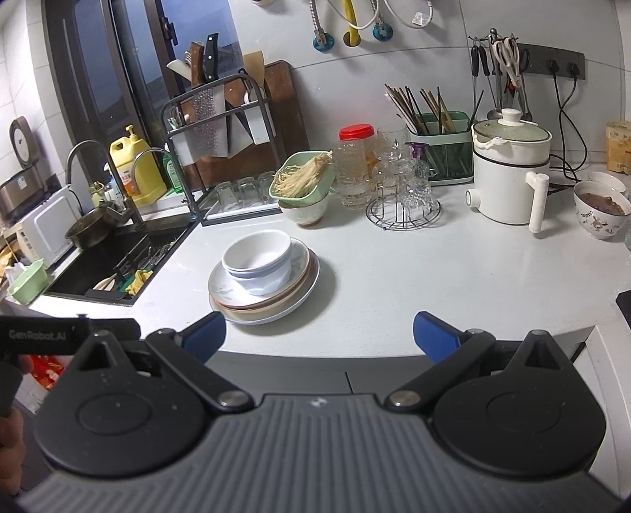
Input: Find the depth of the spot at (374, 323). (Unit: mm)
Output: 396 mm
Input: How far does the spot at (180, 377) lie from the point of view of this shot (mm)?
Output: 62 mm
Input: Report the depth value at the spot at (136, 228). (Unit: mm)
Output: 951 mm
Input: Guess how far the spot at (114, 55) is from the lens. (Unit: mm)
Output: 769 mm
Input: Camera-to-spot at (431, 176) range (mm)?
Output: 678 mm
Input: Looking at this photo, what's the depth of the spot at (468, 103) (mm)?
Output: 643 mm
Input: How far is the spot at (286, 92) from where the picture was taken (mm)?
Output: 682 mm
